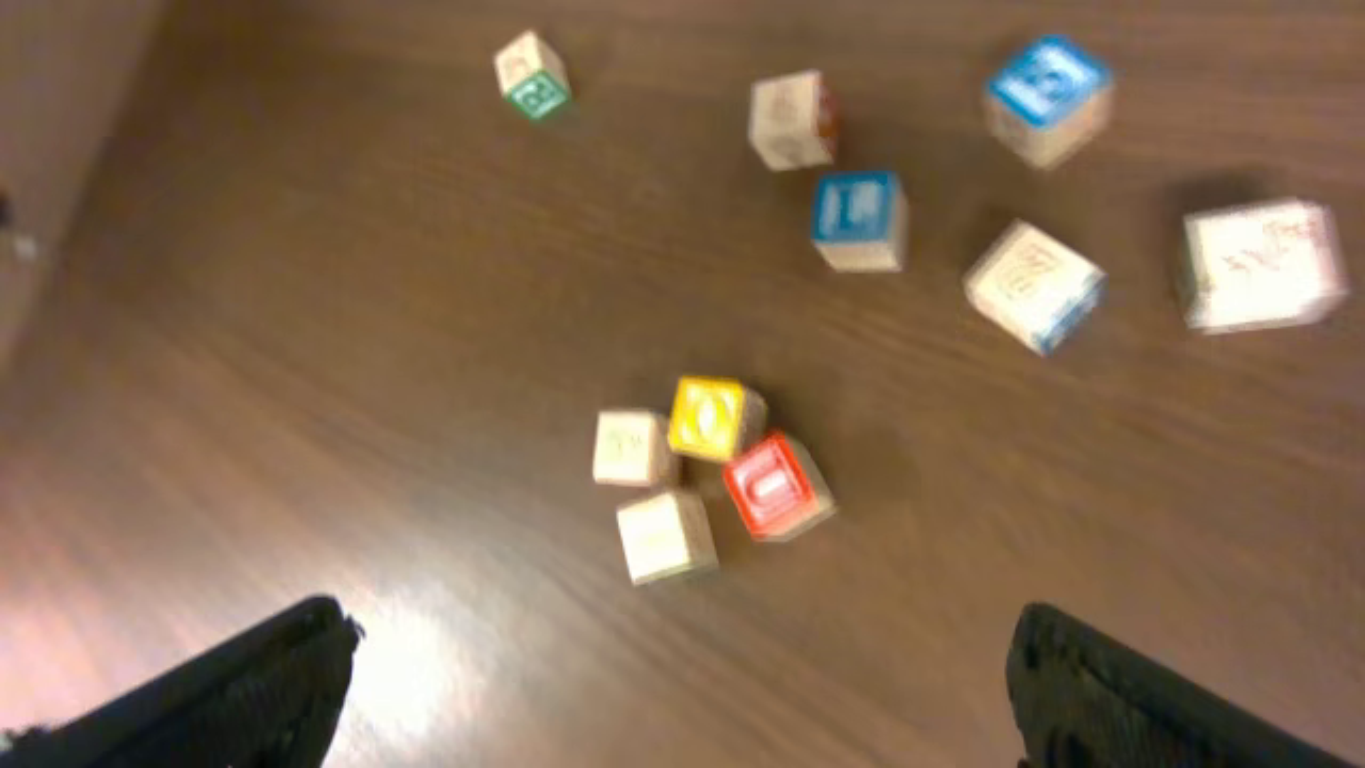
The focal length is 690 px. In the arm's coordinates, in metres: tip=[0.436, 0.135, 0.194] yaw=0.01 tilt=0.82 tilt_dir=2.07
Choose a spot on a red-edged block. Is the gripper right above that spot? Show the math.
Red-edged block: at (779, 491)
Where the gripper would land: (913, 600)
Error right in the picture ≈ -0.044 m
Error up in the picture ≈ 0.041 m
Picture right, in the arm's axes = (cos(yaw), sin(yaw)) = (cos(0.01), sin(0.01)) = (1.000, 0.010)
Picture up, in the arm's axes = (-sin(yaw), cos(yaw)) = (-0.010, 1.000)
Move = error right × picture right + error up × picture up = -0.044 × (1.000, 0.010) + 0.041 × (-0.010, 1.000) = (-0.044, 0.041) m
Goal = tip + move = (0.436, 0.135) + (-0.044, 0.041) = (0.392, 0.176) m
Distance to move = √((-0.044)² + 0.041²) = 0.060 m
Lined up (within 0.02 m)? 0.060 ≥ 0.02, so no
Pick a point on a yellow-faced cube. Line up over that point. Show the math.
Yellow-faced cube: at (717, 408)
Where the gripper would land: (913, 600)
Error right in the picture ≈ -0.070 m
Error up in the picture ≈ 0.078 m
Picture right, in the arm's axes = (cos(yaw), sin(yaw)) = (cos(0.01), sin(0.01)) = (1.000, 0.010)
Picture up, in the arm's axes = (-sin(yaw), cos(yaw)) = (-0.010, 1.000)
Move = error right × picture right + error up × picture up = -0.070 × (1.000, 0.010) + 0.078 × (-0.010, 1.000) = (-0.071, 0.077) m
Goal = tip + move = (0.436, 0.135) + (-0.071, 0.077) = (0.365, 0.212) m
Distance to move = √((-0.071)² + 0.077²) = 0.105 m
Lined up before the move (within 0.02 m)? 0.105 ≥ 0.02, so no
